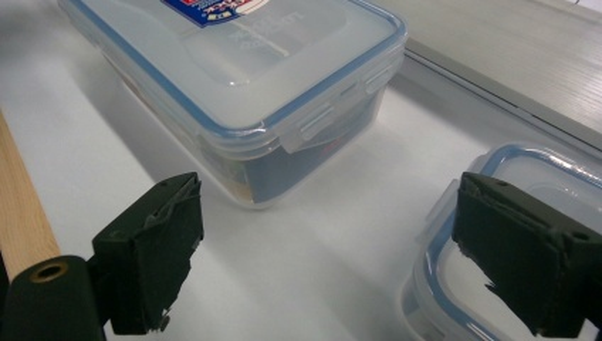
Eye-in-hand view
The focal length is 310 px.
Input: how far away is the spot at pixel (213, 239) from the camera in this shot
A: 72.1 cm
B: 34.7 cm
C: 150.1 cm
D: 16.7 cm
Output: D: 16.7 cm
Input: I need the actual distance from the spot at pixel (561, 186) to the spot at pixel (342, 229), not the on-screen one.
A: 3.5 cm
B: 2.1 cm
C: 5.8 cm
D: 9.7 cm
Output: D: 9.7 cm
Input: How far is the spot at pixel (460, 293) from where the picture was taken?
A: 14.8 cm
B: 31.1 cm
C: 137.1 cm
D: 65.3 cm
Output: A: 14.8 cm
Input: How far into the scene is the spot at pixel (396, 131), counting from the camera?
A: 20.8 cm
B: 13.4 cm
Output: A: 20.8 cm
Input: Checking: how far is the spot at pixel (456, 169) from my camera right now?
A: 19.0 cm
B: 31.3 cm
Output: A: 19.0 cm
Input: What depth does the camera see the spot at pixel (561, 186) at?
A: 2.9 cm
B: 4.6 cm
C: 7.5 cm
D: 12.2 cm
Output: D: 12.2 cm
